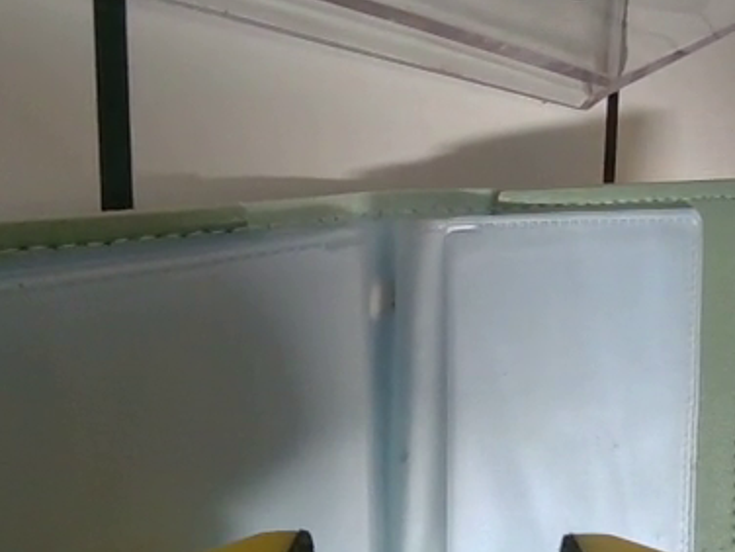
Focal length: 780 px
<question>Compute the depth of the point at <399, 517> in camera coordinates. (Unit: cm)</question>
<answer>11.9</answer>
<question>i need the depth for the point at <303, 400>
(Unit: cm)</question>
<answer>11.0</answer>
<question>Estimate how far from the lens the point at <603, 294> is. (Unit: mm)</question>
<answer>125</answer>
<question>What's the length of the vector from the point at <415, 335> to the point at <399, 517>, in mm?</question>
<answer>29</answer>
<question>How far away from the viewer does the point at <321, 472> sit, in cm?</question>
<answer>11.2</answer>
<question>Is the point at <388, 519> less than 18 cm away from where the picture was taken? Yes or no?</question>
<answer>Yes</answer>
